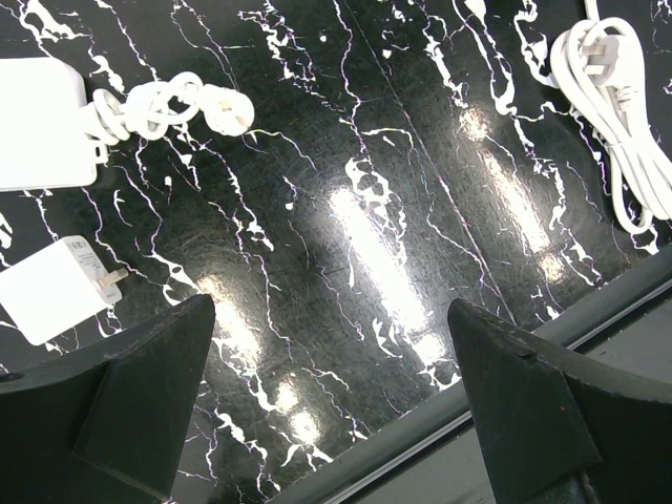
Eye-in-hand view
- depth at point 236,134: 294 mm.
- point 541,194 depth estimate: 334 mm.
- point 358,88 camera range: 308 mm.
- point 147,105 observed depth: 266 mm.
